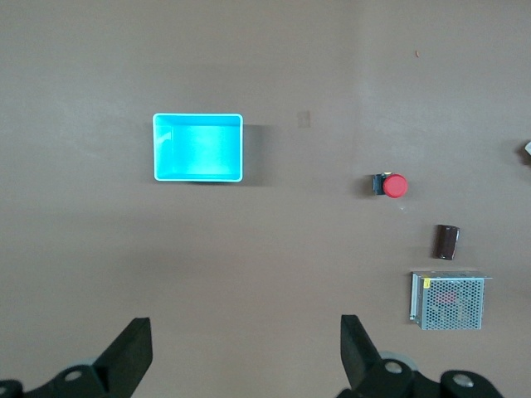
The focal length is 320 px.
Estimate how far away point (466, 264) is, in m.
0.605
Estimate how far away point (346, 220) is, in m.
0.599
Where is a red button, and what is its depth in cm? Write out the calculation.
Position in the image: (395, 184)
Edge pixels: (383, 186), (407, 186)
Apparent span = 407 - 383 = 24 px
Physical span ~ 3.9 cm
Distance = focal length * physical span / apparent span = 320 * 3.9 / 24 = 52.0 cm
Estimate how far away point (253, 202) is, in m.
0.597
